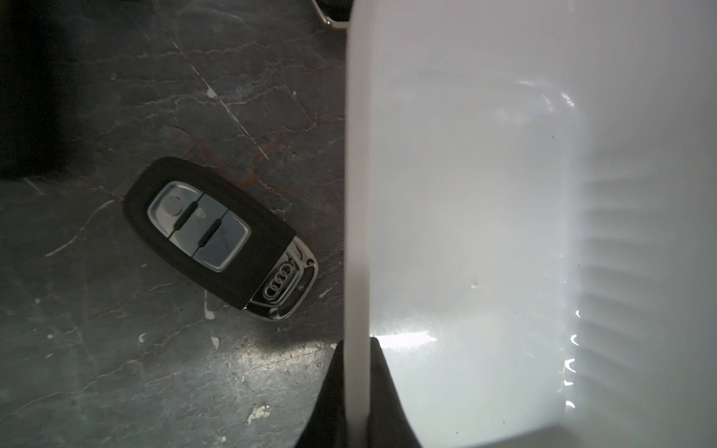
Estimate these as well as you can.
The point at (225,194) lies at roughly 10.3 centimetres from the camera.
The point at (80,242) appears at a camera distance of 10.5 centimetres.
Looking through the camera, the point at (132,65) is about 10.7 centimetres away.
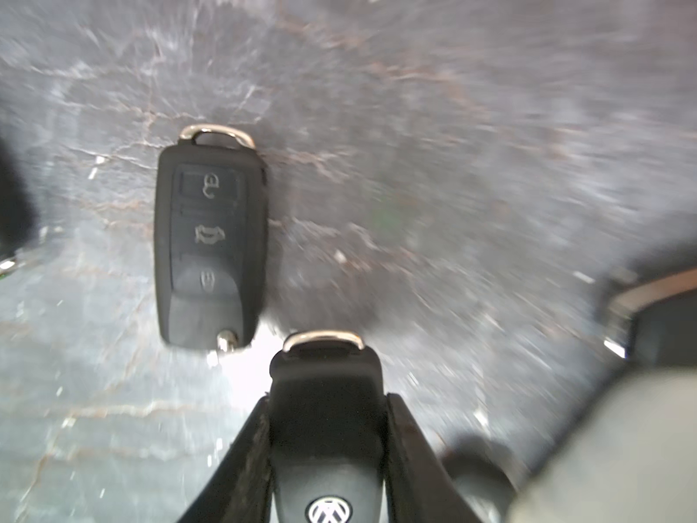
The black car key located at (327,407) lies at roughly 7.9 centimetres from the camera.
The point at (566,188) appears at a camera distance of 11.1 centimetres.
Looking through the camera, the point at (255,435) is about 7.2 centimetres away.
